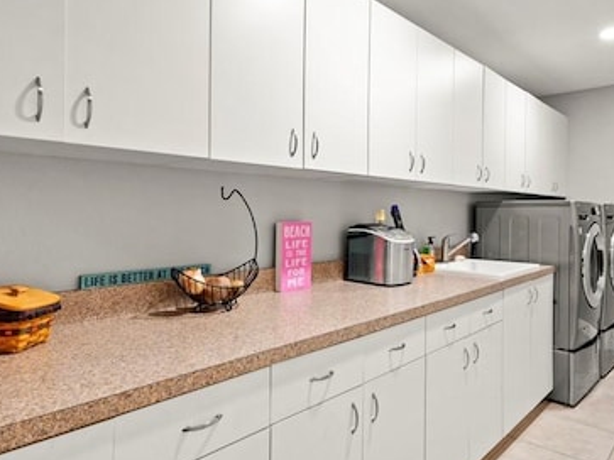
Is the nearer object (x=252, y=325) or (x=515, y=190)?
(x=252, y=325)

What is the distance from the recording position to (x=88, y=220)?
152cm

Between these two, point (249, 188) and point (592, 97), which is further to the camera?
point (592, 97)

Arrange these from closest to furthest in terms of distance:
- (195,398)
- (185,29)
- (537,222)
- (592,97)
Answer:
(195,398) < (185,29) < (537,222) < (592,97)

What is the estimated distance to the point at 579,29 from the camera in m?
2.66

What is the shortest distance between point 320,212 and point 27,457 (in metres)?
1.65

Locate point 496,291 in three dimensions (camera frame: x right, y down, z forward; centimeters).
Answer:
(95, 31, 222)

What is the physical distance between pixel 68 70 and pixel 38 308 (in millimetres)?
579

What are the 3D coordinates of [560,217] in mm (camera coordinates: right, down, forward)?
(1667, -84, 2864)

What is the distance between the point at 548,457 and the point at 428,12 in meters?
2.47

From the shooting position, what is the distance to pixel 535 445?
2415mm

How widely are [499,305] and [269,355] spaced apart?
154 cm

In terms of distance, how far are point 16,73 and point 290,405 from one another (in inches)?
40.1

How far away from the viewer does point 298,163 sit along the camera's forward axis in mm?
1649

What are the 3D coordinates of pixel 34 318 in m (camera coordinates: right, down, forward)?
(-0.66, 0.22, 1.18)

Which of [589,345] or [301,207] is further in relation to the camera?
[589,345]

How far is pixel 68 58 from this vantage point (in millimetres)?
1113

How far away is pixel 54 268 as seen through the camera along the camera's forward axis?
145 cm

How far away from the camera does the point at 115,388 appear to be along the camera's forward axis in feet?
3.01

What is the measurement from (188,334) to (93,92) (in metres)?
0.68

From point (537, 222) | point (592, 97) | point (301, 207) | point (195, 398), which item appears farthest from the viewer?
point (592, 97)

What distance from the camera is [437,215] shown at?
3.14m

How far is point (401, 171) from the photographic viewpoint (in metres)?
2.11
